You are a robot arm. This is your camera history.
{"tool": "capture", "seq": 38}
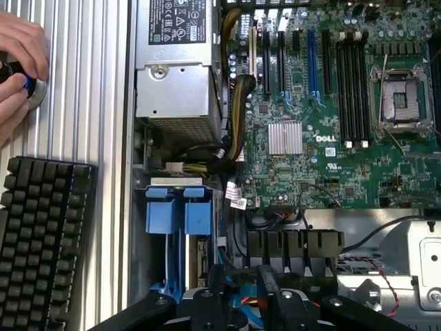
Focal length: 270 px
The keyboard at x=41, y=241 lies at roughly 14 inches from the camera.
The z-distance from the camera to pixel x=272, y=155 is 14 inches.
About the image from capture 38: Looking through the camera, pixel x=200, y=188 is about 9 inches away.
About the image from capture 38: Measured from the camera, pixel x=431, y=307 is 10 inches away.
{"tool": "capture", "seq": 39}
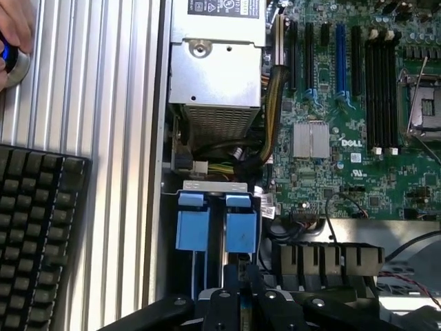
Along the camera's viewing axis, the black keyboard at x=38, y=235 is 12 inches out.
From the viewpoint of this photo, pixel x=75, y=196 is 12 inches away.
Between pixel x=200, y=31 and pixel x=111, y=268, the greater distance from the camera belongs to pixel x=111, y=268.
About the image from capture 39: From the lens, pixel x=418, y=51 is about 13 inches away.
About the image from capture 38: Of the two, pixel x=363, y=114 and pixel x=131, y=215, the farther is pixel x=363, y=114.
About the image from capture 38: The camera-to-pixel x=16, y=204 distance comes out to 14 inches.
